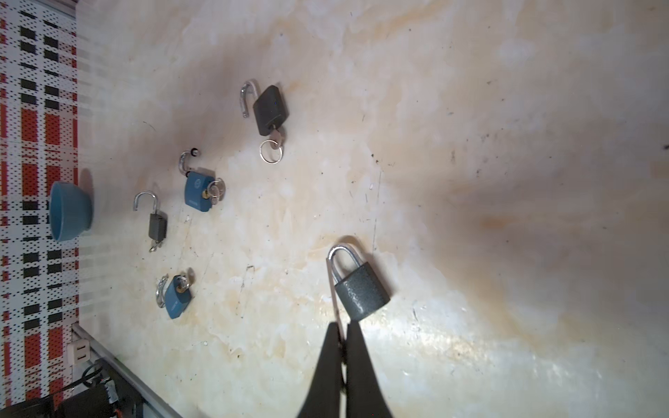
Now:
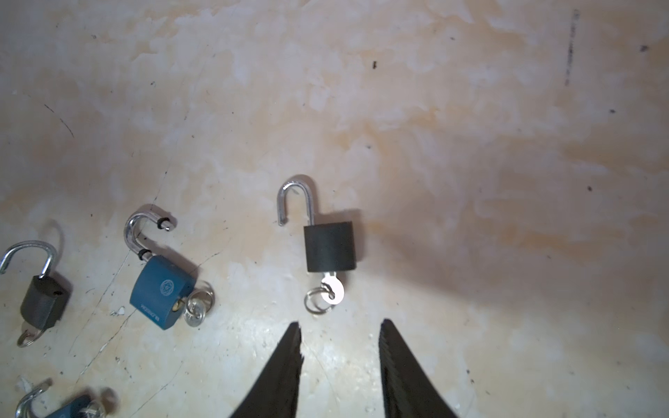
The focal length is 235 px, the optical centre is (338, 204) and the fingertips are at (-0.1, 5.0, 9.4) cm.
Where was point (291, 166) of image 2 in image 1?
[244, 77]
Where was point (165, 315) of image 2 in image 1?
[200, 201]
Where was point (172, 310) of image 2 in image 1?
[204, 198]
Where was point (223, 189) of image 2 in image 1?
[218, 115]
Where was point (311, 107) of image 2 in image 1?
[248, 33]
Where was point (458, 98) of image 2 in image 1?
out of view
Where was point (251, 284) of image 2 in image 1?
[239, 166]
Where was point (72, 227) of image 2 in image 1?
[162, 182]
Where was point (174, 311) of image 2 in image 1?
[205, 198]
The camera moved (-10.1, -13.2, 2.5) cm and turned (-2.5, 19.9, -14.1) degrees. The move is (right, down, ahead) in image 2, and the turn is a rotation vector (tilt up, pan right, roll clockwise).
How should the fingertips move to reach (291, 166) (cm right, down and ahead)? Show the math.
Match in image 1: (244, 77)
Lens distortion: small
With the camera's turn undone = (244, 77) rotated by (2.5, -19.9, 14.1) degrees = (173, -1)
Shift in y = -1 − 166 = -167 px
Pixels from centre = -1 − 204 = -205 px
Depth = (focal length × move down − pixels from centre × move ahead) / shift = (235 × (-13.2) − (-205) × 2.5) / (-167) = (-3102 − (-512.5)) / (-167) = -2589.5 / (-167) = 15.5 cm
Right of the camera ≈ -3.1 cm
Down from the camera ≈ -2.3 cm
Offset = (right, down, depth) − fingertips = (-3.1, -2.3, 15.5) − (-0.1, 5.0, 9.4) = (-3.0, -7.3, 6.1) cm
Is that point where the fingertips would close? no
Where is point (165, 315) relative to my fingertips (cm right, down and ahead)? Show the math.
Match in image 1: (200, 201)
Lens distortion: small
With the camera's turn undone = (200, 201) rotated by (2.5, -19.9, 14.1) degrees = (63, 130)
Shift in y = 130 − 315 = -185 px
Pixels from centre = 130 − 204 = -74 px
Depth = (focal length × move down − pixels from centre × move ahead) / shift = (235 × (-13.2) − (-74) × 2.5) / (-185) = (-3102 − (-185)) / (-185) = -2917 / (-185) = 15.8 cm
Right of the camera ≈ -11.7 cm
Down from the camera ≈ 7.1 cm
Offset = (right, down, depth) − fingertips = (-11.7, 7.1, 15.8) − (-0.1, 5.0, 9.4) = (-11.6, 2.1, 6.4) cm
Is that point where the fingertips would close? no
